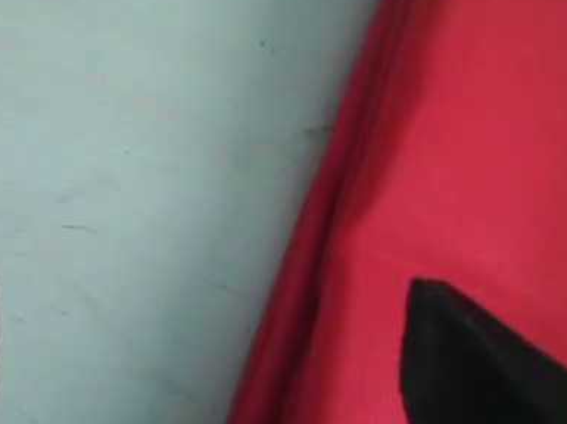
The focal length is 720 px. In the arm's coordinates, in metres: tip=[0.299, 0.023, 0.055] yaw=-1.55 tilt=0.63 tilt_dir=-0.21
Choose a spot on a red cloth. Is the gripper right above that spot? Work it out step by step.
Red cloth: at (526, 108)
Spot straight below the gripper: (156, 324)
Gap right in the picture ≈ 0.106 m
Gap up in the picture ≈ 0.062 m
Picture right, in the arm's axes = (cos(yaw), sin(yaw)) = (cos(-1.55), sin(-1.55)) = (0.021, -1.000)
Picture up, in the arm's axes = (-sin(yaw), cos(yaw)) = (1.000, 0.021)
Move = gap right × picture right + gap up × picture up = 0.106 × (0.021, -1.000) + 0.062 × (1.000, 0.021) = (0.064, -0.105) m
Goal = tip + move = (0.299, 0.023) + (0.064, -0.105) = (0.363, -0.082) m
Distance to move = √(0.064² + (-0.105)²) = 0.123 m
Lined up (within 0.02 m)? 0.123 ≥ 0.02, so no
